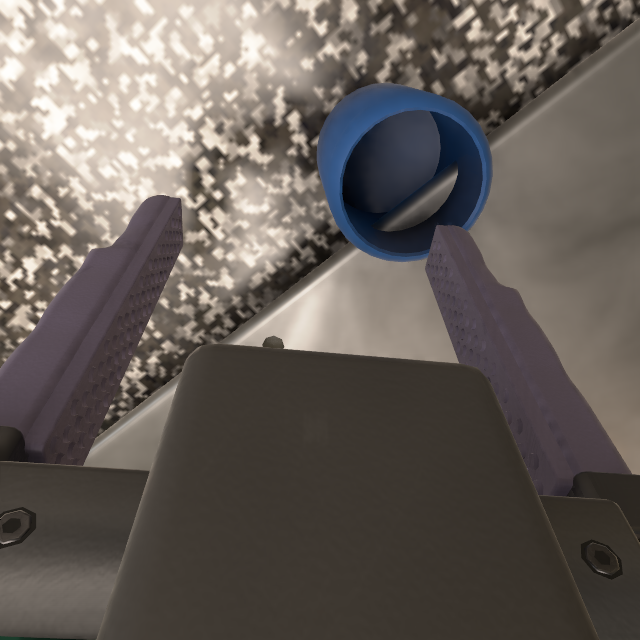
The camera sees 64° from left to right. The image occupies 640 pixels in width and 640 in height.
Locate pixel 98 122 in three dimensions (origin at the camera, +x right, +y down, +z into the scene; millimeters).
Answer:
(-97, -87, 223)

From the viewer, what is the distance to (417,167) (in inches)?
9.37

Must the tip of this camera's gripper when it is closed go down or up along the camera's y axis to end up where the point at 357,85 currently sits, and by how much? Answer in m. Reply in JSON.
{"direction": "up", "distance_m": 0.075}

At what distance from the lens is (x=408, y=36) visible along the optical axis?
0.706 feet

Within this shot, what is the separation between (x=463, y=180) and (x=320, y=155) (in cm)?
5.9

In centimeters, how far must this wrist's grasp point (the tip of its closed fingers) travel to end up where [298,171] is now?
8.3

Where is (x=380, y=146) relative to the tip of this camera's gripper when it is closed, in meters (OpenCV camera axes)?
(0.031, -0.052, 0.066)

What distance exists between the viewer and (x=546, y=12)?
21.4cm

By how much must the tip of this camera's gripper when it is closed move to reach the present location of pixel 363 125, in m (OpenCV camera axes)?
(0.018, -0.037, 0.002)

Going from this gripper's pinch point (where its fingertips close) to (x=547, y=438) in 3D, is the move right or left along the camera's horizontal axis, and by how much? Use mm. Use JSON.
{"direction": "right", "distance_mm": 44}

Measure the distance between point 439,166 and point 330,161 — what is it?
0.262 ft

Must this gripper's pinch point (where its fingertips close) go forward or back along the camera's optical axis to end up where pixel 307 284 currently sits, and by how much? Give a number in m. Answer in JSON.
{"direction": "forward", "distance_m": 0.065}

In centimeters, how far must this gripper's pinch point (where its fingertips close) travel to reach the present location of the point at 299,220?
8.6

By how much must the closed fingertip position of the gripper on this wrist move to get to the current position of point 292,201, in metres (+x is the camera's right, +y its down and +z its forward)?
(-0.010, -0.029, 0.078)

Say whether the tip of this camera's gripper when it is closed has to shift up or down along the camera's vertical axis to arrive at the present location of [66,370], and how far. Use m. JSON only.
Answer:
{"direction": "down", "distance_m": 0.037}

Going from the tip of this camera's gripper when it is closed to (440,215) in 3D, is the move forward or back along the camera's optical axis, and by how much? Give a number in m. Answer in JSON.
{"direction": "forward", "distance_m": 0.047}

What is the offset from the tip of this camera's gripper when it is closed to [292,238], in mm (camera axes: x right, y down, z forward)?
(-10, -13, 87)

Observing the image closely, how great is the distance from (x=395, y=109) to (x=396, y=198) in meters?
0.08

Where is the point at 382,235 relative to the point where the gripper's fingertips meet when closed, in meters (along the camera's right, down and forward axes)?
(0.030, -0.008, 0.049)

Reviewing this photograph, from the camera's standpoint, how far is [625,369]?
265 millimetres
